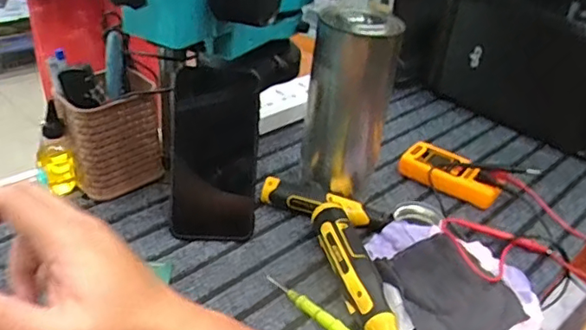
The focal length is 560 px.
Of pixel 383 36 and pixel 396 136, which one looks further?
pixel 396 136

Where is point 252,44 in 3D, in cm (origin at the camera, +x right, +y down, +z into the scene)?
(-3.9, -11.5, 53.8)

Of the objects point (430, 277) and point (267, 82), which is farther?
point (267, 82)

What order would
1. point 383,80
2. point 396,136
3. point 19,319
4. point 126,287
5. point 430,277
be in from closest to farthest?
point 19,319
point 126,287
point 430,277
point 383,80
point 396,136

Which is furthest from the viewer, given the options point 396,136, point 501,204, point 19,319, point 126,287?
point 396,136

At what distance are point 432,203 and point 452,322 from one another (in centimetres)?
17.7

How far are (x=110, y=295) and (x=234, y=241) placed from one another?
0.231 meters

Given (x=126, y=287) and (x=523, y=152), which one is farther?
(x=523, y=152)

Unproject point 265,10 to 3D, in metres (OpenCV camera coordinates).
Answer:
(-0.022, -0.124, 0.453)

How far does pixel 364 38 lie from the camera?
0.549 m

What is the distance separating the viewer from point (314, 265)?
54.8 cm

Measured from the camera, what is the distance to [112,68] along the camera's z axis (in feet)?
1.952

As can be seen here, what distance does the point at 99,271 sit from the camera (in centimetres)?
33.7

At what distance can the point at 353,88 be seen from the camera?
0.579 metres

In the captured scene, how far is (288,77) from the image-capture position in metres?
0.611

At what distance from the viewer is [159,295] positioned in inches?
14.02

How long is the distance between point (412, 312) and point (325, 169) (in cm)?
19.4

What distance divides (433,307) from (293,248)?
0.481 ft

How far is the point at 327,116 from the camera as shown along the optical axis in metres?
0.593

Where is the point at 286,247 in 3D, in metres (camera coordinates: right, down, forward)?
(-0.006, 0.081, 0.559)

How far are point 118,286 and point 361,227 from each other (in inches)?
11.99

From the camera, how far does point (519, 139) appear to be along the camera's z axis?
845 mm

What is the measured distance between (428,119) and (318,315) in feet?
1.503
